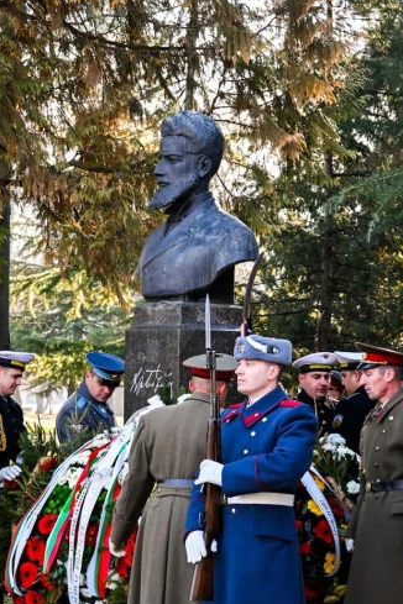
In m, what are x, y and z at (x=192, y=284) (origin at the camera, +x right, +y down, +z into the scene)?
(-0.06, -0.11, 9.09)

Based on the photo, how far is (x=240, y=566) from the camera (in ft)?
21.1

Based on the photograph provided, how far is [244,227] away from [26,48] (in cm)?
406

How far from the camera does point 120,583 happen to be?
802cm

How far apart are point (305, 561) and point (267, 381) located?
2137 millimetres

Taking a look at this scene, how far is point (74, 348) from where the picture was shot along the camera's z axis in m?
24.9

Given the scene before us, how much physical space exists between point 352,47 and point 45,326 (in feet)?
77.3

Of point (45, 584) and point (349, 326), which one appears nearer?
point (45, 584)

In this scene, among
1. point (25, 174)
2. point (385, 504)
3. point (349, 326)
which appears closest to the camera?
point (385, 504)

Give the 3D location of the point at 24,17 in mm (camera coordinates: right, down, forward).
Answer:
(-1443, -2313, 12124)

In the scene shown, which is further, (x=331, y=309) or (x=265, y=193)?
(x=331, y=309)

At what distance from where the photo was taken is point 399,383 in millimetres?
8290

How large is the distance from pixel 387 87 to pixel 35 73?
18.7ft

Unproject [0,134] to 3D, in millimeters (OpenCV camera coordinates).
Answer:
(-1616, -1353, 12008)

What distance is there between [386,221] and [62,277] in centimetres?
338

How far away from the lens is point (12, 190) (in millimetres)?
12643

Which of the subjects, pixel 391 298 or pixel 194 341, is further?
pixel 391 298

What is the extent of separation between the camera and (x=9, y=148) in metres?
11.8

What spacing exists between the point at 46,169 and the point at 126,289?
2114 millimetres

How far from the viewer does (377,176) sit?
1314 centimetres

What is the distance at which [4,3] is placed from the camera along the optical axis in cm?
1213

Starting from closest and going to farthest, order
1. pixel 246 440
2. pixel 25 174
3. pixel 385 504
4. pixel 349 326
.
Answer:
pixel 246 440 → pixel 385 504 → pixel 25 174 → pixel 349 326

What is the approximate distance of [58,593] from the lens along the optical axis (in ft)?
27.4
